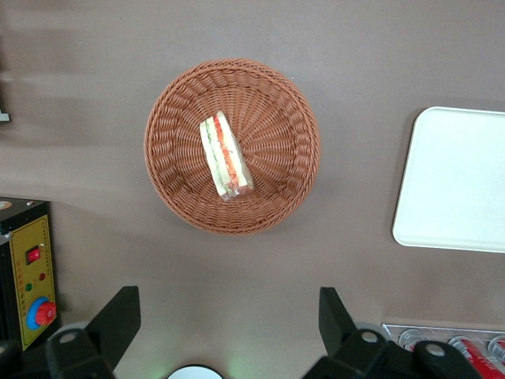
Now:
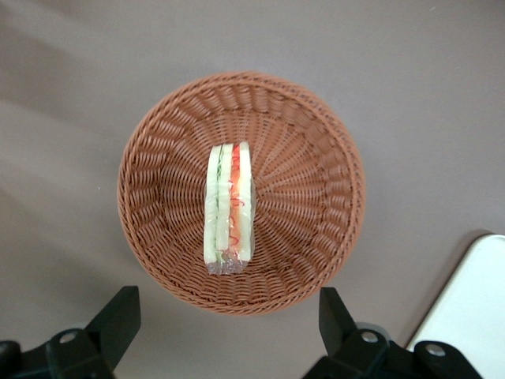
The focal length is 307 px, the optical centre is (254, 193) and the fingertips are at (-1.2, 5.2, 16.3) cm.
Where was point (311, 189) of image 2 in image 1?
[278, 126]
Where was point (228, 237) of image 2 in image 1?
[228, 175]
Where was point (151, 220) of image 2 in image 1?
[179, 189]
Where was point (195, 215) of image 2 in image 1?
[207, 175]
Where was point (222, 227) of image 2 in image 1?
[223, 170]
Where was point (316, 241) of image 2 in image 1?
[297, 162]
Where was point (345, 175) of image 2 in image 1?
[296, 108]
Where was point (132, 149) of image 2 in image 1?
[148, 145]
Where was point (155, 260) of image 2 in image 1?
[192, 214]
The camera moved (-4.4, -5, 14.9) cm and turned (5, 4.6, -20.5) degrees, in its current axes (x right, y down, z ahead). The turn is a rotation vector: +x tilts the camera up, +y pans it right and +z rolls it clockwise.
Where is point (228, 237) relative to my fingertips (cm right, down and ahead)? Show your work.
Match in image 1: (228, 175)
Lens distortion: small
Without the rotation = (228, 175) rotated by (-5, -4.6, 20.5) degrees = (207, 189)
Shift in y = 189 - 237 = -48 px
Pixels from centre = 189 - 193 = -4 px
Depth = (focal length · move down - pixels from centre · move ahead) / shift = (307 · (-5) - (-4) · 14.9) / (-48) = (-1535 - (-59.6)) / (-48) = -1475.4 / (-48) = 30.7 cm
Right of the camera = (x - centre x) · depth / focal length = (228 - 254) · 30.7 / 307 = -2.6 cm
Down from the camera = (y - centre y) · depth / focal length = (237 - 193) · 30.7 / 307 = 4.4 cm
From the fingertips = (right, down, depth) - fingertips = (-2.6, 4.4, 30.7) - (-1.2, 5.2, 16.3) = (-1.4, -0.8, 14.4) cm
Between the fingers? no
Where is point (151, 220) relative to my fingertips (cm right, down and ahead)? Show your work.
Match in image 1: (179, 189)
Lens distortion: small
Without the rotation = (179, 189) rotated by (-5, -4.6, 20.5) degrees = (154, 184)
Shift in y = 184 - 220 = -36 px
Pixels from centre = 184 - 193 = -9 px
Depth = (focal length · move down - pixels from centre · move ahead) / shift = (307 · (-5) - (-9) · 14.9) / (-36) = (-1535 - (-134.1)) / (-36) = -1400.9 / (-36) = 38.9 cm
Right of the camera ≈ -13.2 cm
Down from the camera ≈ 3.5 cm
From the fingertips = (right, down, depth) - fingertips = (-13.2, 3.5, 38.9) - (-1.2, 5.2, 16.3) = (-12.0, -1.7, 22.6) cm
Between the fingers? no
